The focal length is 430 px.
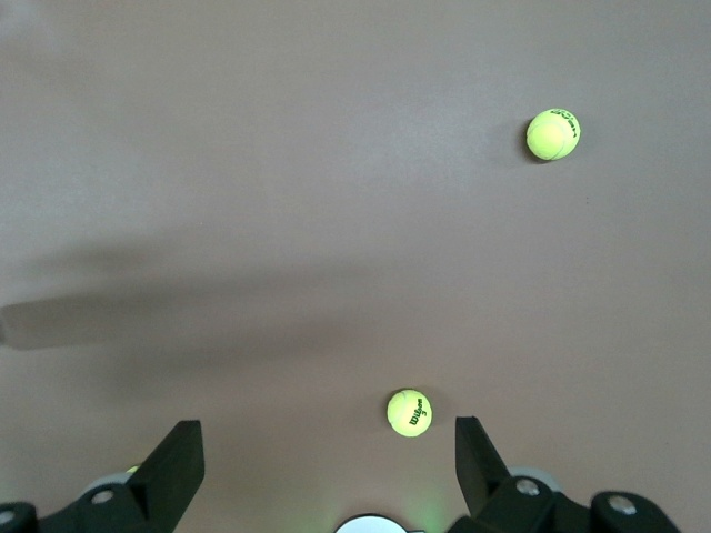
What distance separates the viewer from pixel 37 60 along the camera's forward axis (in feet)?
2.024

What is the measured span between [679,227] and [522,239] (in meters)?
0.230

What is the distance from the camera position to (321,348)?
68.2 centimetres

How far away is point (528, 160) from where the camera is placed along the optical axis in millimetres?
621

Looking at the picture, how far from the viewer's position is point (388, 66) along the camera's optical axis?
1.981ft

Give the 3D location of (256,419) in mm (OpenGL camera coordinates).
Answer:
(-169, -250, -708)

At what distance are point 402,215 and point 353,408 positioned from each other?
1.048 feet

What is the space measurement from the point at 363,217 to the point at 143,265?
13.82 inches

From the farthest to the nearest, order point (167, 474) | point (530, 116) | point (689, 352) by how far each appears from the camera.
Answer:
1. point (689, 352)
2. point (530, 116)
3. point (167, 474)

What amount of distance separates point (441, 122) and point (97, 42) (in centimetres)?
50.7

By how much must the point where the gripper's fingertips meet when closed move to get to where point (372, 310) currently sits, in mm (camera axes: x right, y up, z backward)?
(33, -6, -505)

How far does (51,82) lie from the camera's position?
0.622 meters

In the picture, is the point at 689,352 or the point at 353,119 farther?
the point at 689,352

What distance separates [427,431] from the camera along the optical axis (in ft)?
2.304

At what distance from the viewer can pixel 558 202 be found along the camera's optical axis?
24.80 inches

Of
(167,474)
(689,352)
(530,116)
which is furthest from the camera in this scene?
(689,352)

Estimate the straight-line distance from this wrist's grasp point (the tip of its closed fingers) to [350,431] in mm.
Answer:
581

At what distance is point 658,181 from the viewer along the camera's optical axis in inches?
24.39

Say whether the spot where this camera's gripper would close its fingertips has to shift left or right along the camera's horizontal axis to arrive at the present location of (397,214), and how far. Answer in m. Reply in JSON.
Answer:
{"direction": "right", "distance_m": 0.069}

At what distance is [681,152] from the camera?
611 mm

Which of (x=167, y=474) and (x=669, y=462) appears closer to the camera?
(x=167, y=474)

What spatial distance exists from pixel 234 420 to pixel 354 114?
1.711ft

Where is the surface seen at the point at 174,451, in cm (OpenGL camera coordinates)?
(-5.5, -5.5, -12.8)

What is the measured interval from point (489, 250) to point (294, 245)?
293mm

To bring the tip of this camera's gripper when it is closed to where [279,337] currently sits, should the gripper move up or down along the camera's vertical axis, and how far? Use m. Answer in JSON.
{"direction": "down", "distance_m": 0.049}

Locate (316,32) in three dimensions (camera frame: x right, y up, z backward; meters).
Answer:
(-0.059, 0.330, -0.599)

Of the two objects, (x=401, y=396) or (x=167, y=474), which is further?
(x=401, y=396)
